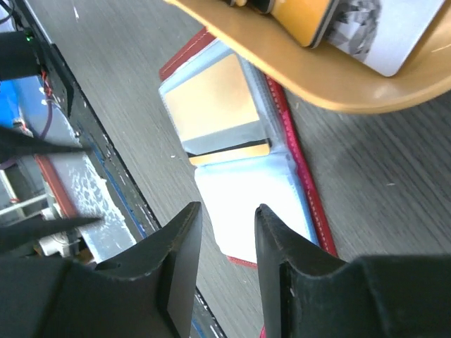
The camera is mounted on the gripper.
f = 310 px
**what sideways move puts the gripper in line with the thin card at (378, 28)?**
50 mm to the right

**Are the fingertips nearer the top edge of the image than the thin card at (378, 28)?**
no

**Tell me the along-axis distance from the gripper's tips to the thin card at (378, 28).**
16 mm

